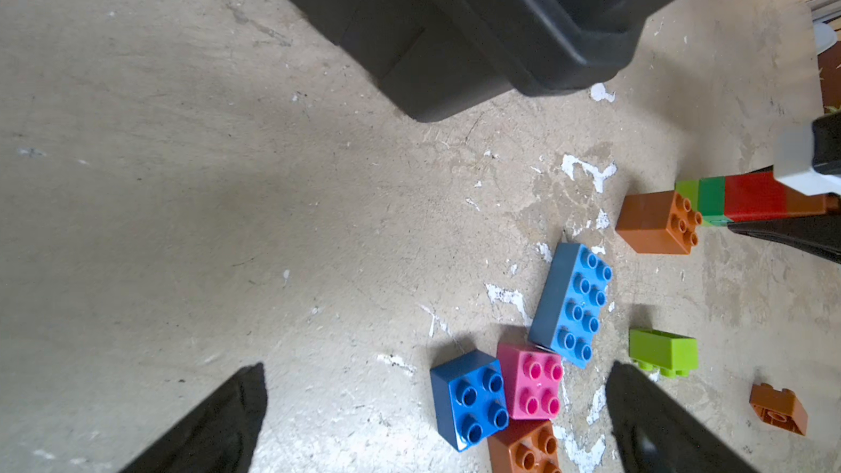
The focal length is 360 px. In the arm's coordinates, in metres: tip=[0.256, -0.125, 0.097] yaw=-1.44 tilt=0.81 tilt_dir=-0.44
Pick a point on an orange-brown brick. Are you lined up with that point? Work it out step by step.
Orange-brown brick: at (525, 446)
Spot straight below the gripper: (349, 329)
Gap right in the picture ≈ 0.090 m
Gap up in the picture ≈ -0.059 m
Picture right, in the arm's axes = (cos(yaw), sin(yaw)) = (cos(-1.44), sin(-1.44)) = (0.130, -0.991)
Picture up, in the arm's axes = (-sin(yaw), cos(yaw)) = (0.991, 0.130)
Move = gap right * picture right + gap up * picture up = 0.090 * (0.130, -0.991) + (-0.059) * (0.991, 0.130) = (-0.047, -0.097) m
Target = tip + move = (0.256, -0.125) + (-0.047, -0.097) = (0.209, -0.222) m
Distance to move = sqrt((-0.047)^2 + (-0.097)^2) = 0.108 m
Lined up (within 0.02 m)? 0.108 >= 0.02, so no
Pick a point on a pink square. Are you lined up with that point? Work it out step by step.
Pink square: at (531, 368)
Spot straight below the gripper: (349, 329)
Gap right in the picture ≈ 0.096 m
Gap up in the picture ≈ -0.024 m
Picture right, in the arm's axes = (cos(yaw), sin(yaw)) = (cos(-1.44), sin(-1.44)) = (0.130, -0.991)
Picture up, in the arm's axes = (-sin(yaw), cos(yaw)) = (0.991, 0.130)
Move = gap right * picture right + gap up * picture up = 0.096 * (0.130, -0.991) + (-0.024) * (0.991, 0.130) = (-0.011, -0.098) m
Target = tip + move = (0.256, -0.125) + (-0.011, -0.098) = (0.245, -0.223) m
Distance to move = sqrt((-0.011)^2 + (-0.098)^2) = 0.099 m
Lined up (within 0.02 m)? 0.099 >= 0.02, so no
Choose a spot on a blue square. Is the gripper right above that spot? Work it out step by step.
Blue square: at (467, 384)
Spot straight below the gripper: (349, 329)
Gap right in the picture ≈ 0.054 m
Gap up in the picture ≈ -0.025 m
Picture right, in the arm's axes = (cos(yaw), sin(yaw)) = (cos(-1.44), sin(-1.44)) = (0.130, -0.991)
Picture up, in the arm's axes = (-sin(yaw), cos(yaw)) = (0.991, 0.130)
Move = gap right * picture right + gap up * picture up = 0.054 * (0.130, -0.991) + (-0.025) * (0.991, 0.130) = (-0.018, -0.057) m
Target = tip + move = (0.256, -0.125) + (-0.018, -0.057) = (0.238, -0.182) m
Distance to move = sqrt((-0.018)^2 + (-0.057)^2) = 0.060 m
Lined up (within 0.02 m)? 0.060 >= 0.02, so no
